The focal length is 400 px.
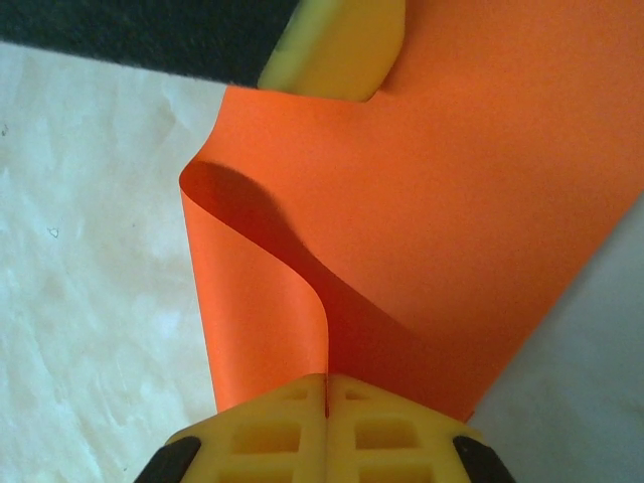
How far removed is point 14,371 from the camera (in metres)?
0.173

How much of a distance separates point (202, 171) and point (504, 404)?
3.80 inches

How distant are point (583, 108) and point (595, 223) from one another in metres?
0.022

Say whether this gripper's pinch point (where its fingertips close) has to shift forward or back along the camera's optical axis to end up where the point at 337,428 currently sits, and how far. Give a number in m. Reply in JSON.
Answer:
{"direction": "back", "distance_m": 0.027}

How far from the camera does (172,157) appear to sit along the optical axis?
0.125 meters

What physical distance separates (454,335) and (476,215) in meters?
0.026

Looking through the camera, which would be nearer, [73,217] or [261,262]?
[261,262]

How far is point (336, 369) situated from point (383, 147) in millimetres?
54

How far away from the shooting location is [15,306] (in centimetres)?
17.1

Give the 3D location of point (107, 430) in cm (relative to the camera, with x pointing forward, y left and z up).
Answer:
(14.4, 7.9, -6.8)

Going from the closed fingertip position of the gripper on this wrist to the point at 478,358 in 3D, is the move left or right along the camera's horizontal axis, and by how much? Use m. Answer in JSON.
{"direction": "right", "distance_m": 0.033}

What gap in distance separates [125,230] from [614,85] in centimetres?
14.0

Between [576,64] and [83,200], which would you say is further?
[83,200]

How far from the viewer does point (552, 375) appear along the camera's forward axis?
0.257 ft

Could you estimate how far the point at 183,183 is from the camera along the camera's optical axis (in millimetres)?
115

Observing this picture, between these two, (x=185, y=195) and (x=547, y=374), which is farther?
(x=185, y=195)

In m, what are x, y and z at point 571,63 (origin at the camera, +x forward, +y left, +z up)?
(0.073, -0.047, 0.034)

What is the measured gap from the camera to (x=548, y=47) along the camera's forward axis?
0.075m

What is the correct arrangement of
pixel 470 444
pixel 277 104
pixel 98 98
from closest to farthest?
pixel 470 444
pixel 277 104
pixel 98 98

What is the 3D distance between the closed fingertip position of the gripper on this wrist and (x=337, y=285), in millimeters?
26

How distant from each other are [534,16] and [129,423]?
0.541 feet

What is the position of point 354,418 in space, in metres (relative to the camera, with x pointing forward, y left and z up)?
(0.070, -0.006, -0.031)

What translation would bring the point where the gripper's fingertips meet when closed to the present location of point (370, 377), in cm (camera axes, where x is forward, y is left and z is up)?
(0.1, -1.1, 0.4)

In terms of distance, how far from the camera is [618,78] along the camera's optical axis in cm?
7.0

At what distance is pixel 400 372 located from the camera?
91mm

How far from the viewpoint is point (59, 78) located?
15.2 centimetres

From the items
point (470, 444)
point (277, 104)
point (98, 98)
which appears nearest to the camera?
point (470, 444)
